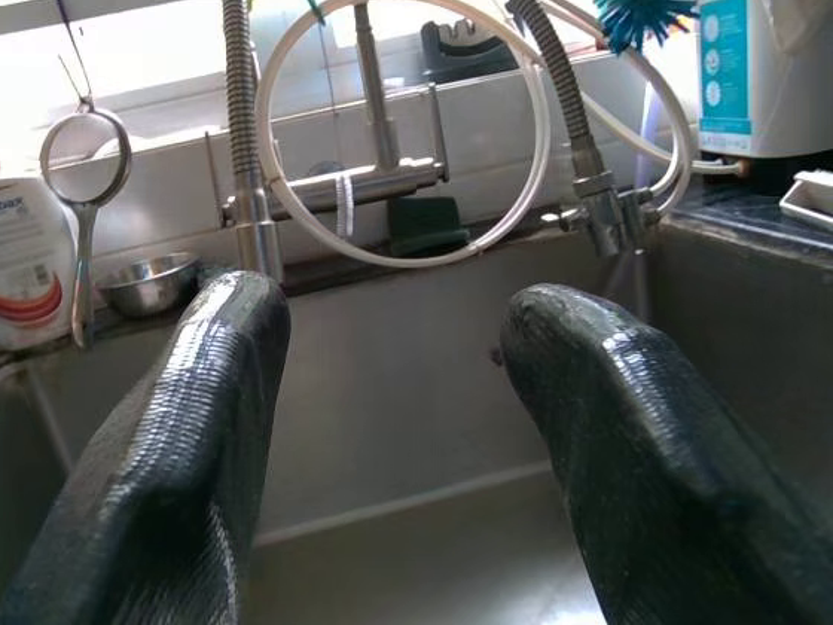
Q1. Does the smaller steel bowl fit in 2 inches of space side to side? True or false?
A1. False.

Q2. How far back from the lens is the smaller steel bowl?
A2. Around 18.9 inches.

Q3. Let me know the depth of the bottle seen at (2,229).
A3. Around 17.8 inches.

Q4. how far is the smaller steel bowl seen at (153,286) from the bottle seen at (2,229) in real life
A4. Around 4.7 inches.

